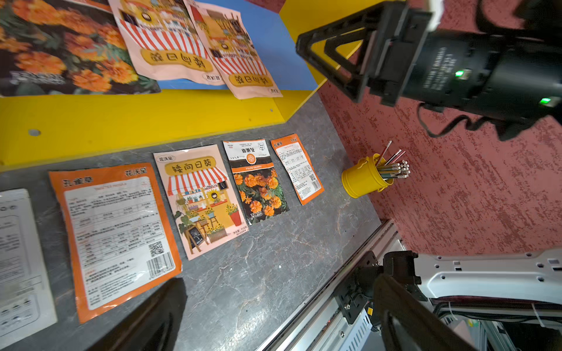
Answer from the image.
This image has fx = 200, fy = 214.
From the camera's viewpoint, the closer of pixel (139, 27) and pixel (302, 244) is pixel (139, 27).
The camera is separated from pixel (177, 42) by 25 cm.
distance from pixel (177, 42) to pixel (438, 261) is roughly 53 cm
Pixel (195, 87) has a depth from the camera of 26 cm.
